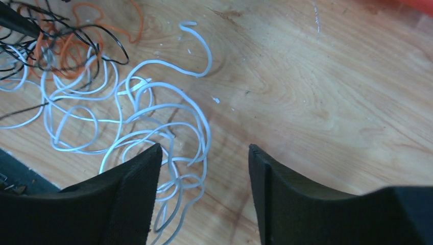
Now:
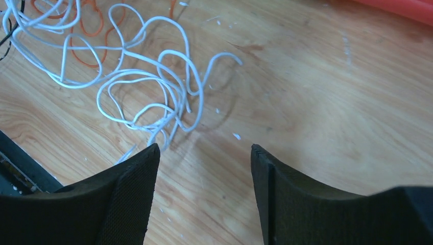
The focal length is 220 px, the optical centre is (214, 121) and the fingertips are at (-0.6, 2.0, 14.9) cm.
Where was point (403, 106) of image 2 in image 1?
[362, 70]
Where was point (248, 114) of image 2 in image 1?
[227, 78]
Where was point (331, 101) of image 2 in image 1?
[303, 65]
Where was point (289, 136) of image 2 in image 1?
[266, 98]
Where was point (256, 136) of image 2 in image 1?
[234, 99]
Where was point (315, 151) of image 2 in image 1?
[289, 112]
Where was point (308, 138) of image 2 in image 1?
[283, 100]
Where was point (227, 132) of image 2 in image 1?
[206, 96]
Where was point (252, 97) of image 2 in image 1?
[231, 61]
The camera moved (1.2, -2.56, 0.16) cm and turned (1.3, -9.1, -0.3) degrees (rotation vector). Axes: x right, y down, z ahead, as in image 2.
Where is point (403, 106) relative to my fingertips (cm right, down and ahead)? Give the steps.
Match in image 1: (362, 70)
Lens distortion: small
Without the rotation = (362, 70) rotated by (-1.3, 9.1, 0.3) degrees = (419, 70)
Shift in y = 70 - 106 = -36 px
Pixels from centre = 70 - 121 = -51 px
Depth = (focal length * move down - pixels from centre * move ahead) / shift = (220 * (-2.56) - (-51) * 0.16) / (-36) = (-563.2 - (-8.16)) / (-36) = -555.04 / (-36) = 15.4 cm
Right of the camera ≈ 13.4 cm
Down from the camera ≈ -1.0 cm
Offset = (right, down, depth) - fingertips = (13.4, -1.0, 15.4) - (-0.6, 2.0, 14.9) = (14.0, -3.0, 0.5) cm
Between the fingers? no
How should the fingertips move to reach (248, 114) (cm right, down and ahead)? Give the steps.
Match in image 1: (227, 78)
Lens distortion: small
Without the rotation = (227, 78) rotated by (-1.3, 9.1, 0.3) degrees = (263, 82)
Shift in y = 82 - 114 = -32 px
Pixels from centre = 82 - 121 = -39 px
Depth = (focal length * move down - pixels from centre * move ahead) / shift = (220 * (-2.56) - (-39) * 0.16) / (-32) = (-563.2 - (-6.24)) / (-32) = -556.96 / (-32) = 17.4 cm
Right of the camera = (x - centre x) * depth / focal length = (248 - 214) * 17.4 / 220 = 2.7 cm
Down from the camera = (y - centre y) * depth / focal length = (114 - 121) * 17.4 / 220 = -0.6 cm
Offset = (right, down, depth) - fingertips = (2.7, -0.6, 17.4) - (-0.6, 2.0, 14.9) = (3.3, -2.6, 2.5) cm
Between the fingers? no
